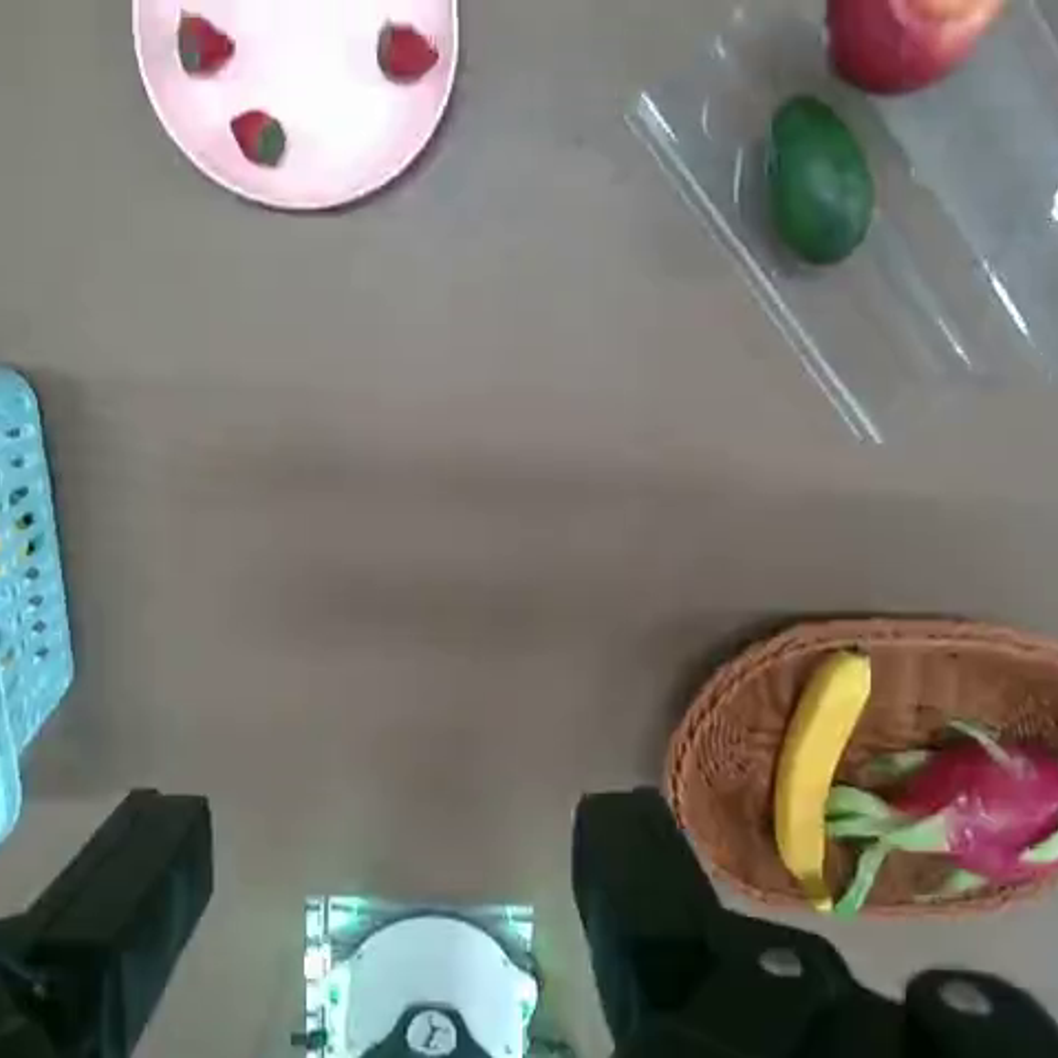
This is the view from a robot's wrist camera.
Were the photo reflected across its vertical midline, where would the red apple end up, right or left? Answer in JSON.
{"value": "left"}
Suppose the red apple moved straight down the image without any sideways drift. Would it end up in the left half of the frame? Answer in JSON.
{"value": "no"}
